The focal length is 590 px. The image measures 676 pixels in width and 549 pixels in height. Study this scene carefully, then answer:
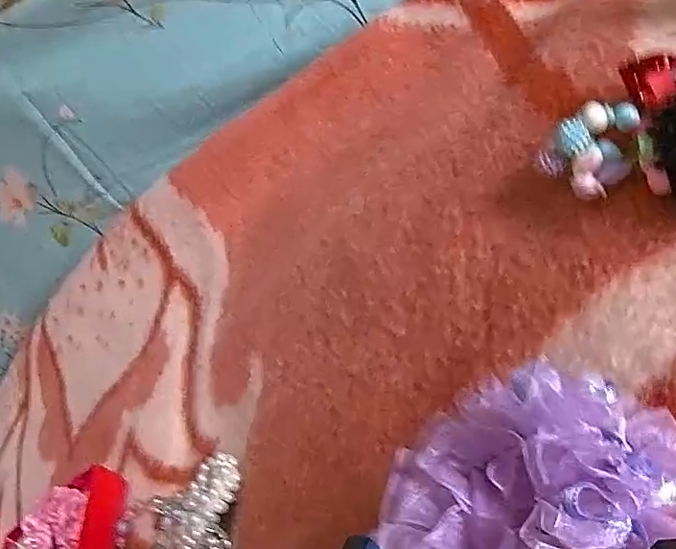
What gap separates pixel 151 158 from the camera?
52.5cm

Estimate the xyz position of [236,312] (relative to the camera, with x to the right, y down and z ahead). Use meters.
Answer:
(-0.068, 0.023, 0.394)

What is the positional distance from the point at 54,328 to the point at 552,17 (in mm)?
531

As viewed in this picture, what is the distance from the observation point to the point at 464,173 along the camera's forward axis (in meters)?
0.270

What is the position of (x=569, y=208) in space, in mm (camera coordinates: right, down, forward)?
(82, -26, 203)

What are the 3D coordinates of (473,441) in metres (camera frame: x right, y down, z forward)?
(0.030, 0.038, 0.128)

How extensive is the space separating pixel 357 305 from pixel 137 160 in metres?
0.340

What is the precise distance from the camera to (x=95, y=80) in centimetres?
48.2

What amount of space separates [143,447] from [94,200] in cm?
26.8

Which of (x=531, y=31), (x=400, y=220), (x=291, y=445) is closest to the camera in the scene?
(x=291, y=445)

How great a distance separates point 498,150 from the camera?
262 mm

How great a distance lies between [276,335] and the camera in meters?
0.334

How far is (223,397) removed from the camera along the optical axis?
36.0cm

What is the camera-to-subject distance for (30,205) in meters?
0.550

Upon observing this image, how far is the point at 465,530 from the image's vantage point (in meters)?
0.117

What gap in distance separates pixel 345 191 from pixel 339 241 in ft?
0.144

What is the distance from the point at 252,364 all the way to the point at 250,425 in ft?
0.136

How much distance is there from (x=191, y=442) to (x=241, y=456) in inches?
2.94

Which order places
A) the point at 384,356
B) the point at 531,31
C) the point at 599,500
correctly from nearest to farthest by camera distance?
the point at 599,500 < the point at 384,356 < the point at 531,31

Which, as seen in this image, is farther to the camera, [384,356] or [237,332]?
[237,332]

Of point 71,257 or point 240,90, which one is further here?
point 71,257

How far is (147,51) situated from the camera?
1.544 ft

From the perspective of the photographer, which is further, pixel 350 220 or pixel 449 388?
pixel 350 220
